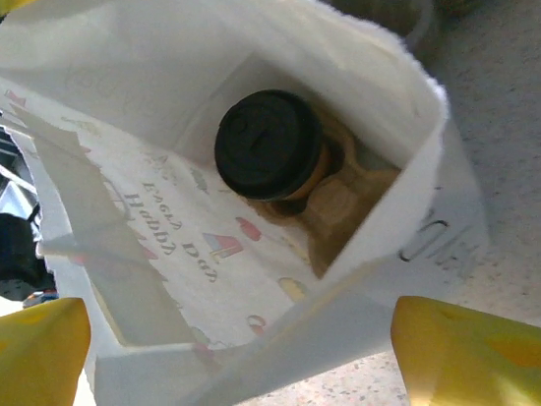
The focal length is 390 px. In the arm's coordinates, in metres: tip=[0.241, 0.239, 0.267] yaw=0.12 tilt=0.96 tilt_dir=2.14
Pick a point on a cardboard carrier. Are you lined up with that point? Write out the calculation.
Cardboard carrier: pixel (340, 205)
Going straight down, the gripper lands at: (274, 317)
Error right in the picture ≈ -0.030 m (measured parallel to the ground, though from here the point appears right of the landing spot)
Error up in the picture ≈ 0.080 m
Picture right, in the arm's axes = (cos(yaw), sin(yaw)) = (cos(0.12), sin(0.12)) = (0.993, 0.120)
Picture up, in the arm's axes = (-sin(yaw), cos(yaw)) = (-0.120, 0.993)
Move = error right × picture right + error up × picture up = -0.030 × (0.993, 0.120) + 0.080 × (-0.120, 0.993) = (-0.039, 0.076) m
Target = tip + move = (0.241, 0.239) + (-0.039, 0.076) = (0.202, 0.315) m
Distance to move = √((-0.039)² + 0.076²) = 0.085 m
Lined up (within 0.02 m)? 0.085 ≥ 0.02, so no
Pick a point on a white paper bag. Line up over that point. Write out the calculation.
White paper bag: pixel (114, 82)
Going straight down, the gripper lands at: (274, 317)
Error right in the picture ≈ -0.121 m
Error up in the picture ≈ 0.141 m
Picture right, in the arm's axes = (cos(yaw), sin(yaw)) = (cos(0.12), sin(0.12)) = (0.993, 0.120)
Picture up, in the arm's axes = (-sin(yaw), cos(yaw)) = (-0.120, 0.993)
Move = error right × picture right + error up × picture up = -0.121 × (0.993, 0.120) + 0.141 × (-0.120, 0.993) = (-0.137, 0.125) m
Target = tip + move = (0.241, 0.239) + (-0.137, 0.125) = (0.104, 0.364) m
Distance to move = √((-0.137)² + 0.125²) = 0.185 m
Lined up before the move (within 0.02 m)? 0.185 ≥ 0.02, so no
